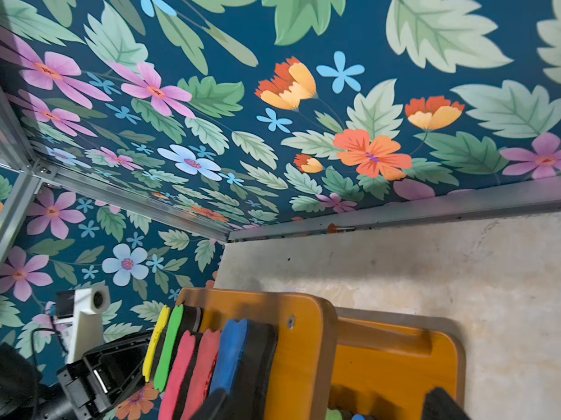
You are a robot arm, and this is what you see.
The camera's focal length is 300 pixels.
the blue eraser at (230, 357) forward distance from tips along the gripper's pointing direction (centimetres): 6.6
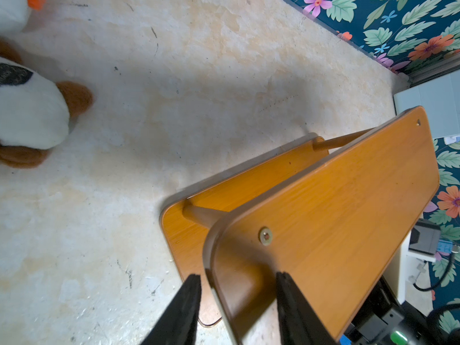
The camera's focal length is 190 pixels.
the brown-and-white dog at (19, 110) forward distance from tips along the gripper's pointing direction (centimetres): 7.7
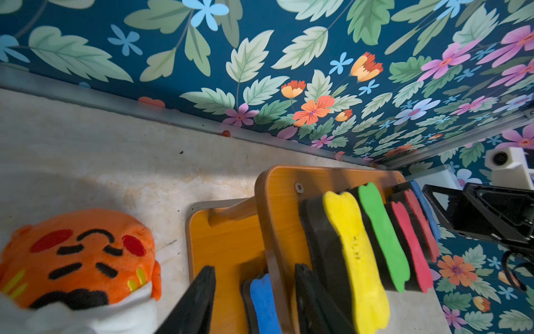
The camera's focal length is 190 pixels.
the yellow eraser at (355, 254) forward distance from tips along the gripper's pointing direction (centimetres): 0.9
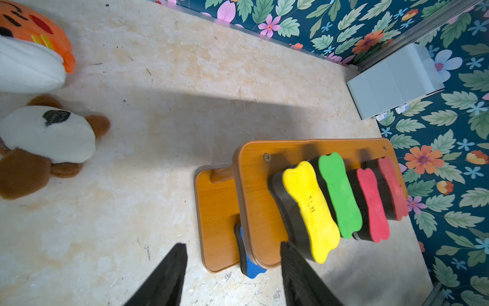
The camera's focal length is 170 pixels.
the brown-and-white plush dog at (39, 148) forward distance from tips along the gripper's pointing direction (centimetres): 9.2
